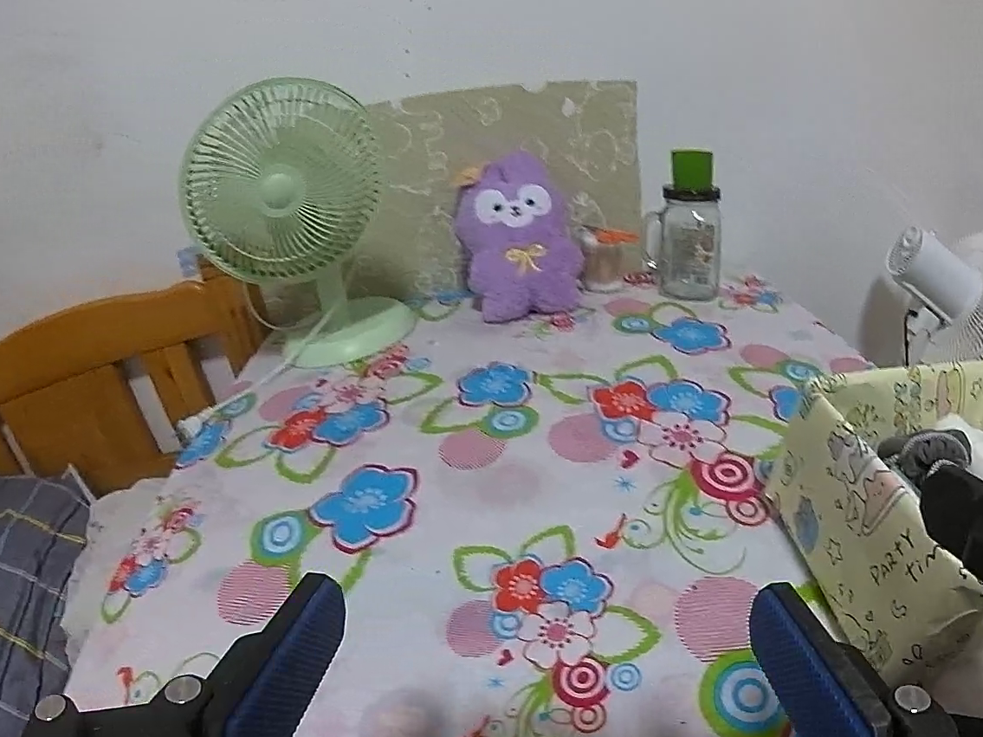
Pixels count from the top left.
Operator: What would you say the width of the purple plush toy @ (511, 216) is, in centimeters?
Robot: approx. 12.2cm
